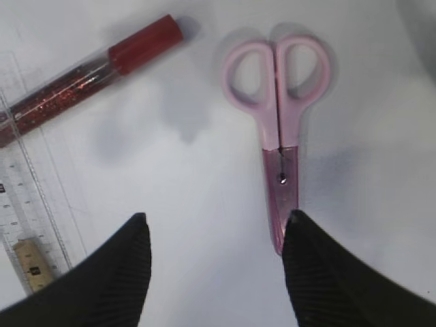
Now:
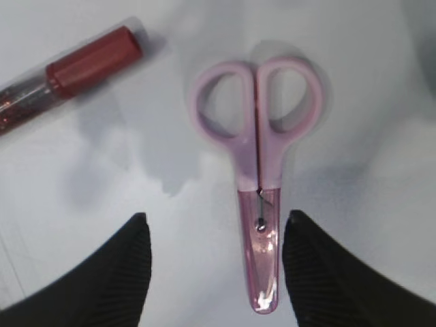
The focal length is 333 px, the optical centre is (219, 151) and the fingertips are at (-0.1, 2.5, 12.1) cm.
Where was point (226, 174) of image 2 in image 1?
[252, 136]
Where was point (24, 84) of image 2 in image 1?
[91, 63]
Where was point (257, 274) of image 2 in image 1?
[280, 221]
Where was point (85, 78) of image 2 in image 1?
[140, 57]
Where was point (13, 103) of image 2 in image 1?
[83, 79]
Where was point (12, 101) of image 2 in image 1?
[82, 77]
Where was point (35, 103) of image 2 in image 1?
[100, 79]
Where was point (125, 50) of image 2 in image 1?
[169, 34]
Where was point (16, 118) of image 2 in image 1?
[84, 91]
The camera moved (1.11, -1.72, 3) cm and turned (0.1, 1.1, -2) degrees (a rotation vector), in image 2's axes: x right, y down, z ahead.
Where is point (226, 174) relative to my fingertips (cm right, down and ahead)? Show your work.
Same point in image 1: (252, 136)
Lens distortion: small
Without the rotation = (252, 136) rotated by (-0.1, -1.1, 2) degrees = (246, 138)
Disparity in y = 138 - 174 = -36 px
Pixels from centre = 138 - 151 = -13 px
Depth = (focal length × move down - pixels from centre × move ahead) / disparity = (333 × (-1.72) - (-13) × 3) / (-36) = (-572.76 - (-39)) / (-36) = -533.76 / (-36) = 14.8 cm
Right of the camera = (x - centre x) × depth / focal length = (226 - 219) × 14.8 / 333 = 0.3 cm
Down from the camera = (y - centre y) × depth / focal length = (174 - 151) × 14.8 / 333 = 1.0 cm
Offset = (right, down, depth) - fingertips = (0.3, 1.0, 14.8) - (-0.1, 2.5, 12.1) = (0.4, -1.5, 2.7) cm
If I closed now, would that point be between the fingertips? no
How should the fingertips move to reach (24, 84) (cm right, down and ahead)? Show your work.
Same point in image 1: (91, 63)
Lens distortion: small
Without the rotation = (91, 63) rotated by (-0.1, -1.1, 2) degrees = (87, 58)
Disparity in x = 87 - 24 = 63 px
Pixels from centre = 87 - 219 = -132 px
Depth = (focal length × move right - pixels from centre × move ahead) / disparity = (333 × 1.11 - (-132) × 3) / 63 = (369.63 - (-396)) / 63 = 765.63 / 63 = 12.2 cm
Right of the camera ≈ -7.0 cm
Down from the camera ≈ -2.4 cm
Offset = (right, down, depth) - fingertips = (-7.0, -2.4, 12.2) - (-0.1, 2.5, 12.1) = (-6.9, -4.9, 0.1) cm
If I closed now, would that point be between the fingertips? no
